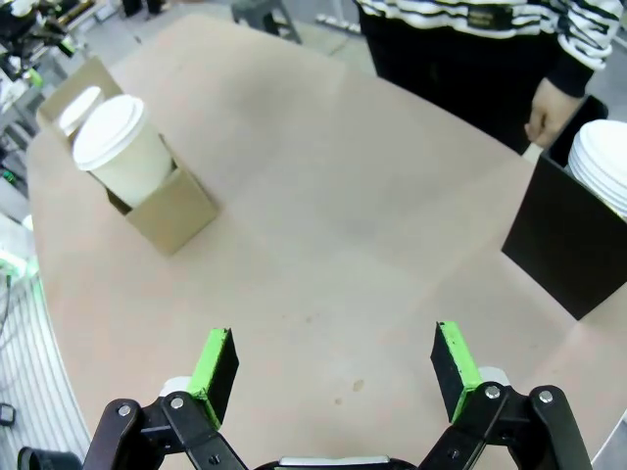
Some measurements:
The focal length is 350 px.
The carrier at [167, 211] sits 37.0 centimeters from the camera.
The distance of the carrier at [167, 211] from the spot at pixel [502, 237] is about 35.5 centimeters.
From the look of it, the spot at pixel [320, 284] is 35.0 centimeters from the camera.
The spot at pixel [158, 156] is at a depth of 34.6 centimeters.
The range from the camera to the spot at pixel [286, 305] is 34.7 centimeters.
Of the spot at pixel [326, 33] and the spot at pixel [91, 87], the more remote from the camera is the spot at pixel [326, 33].
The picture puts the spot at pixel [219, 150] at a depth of 48.2 centimeters.
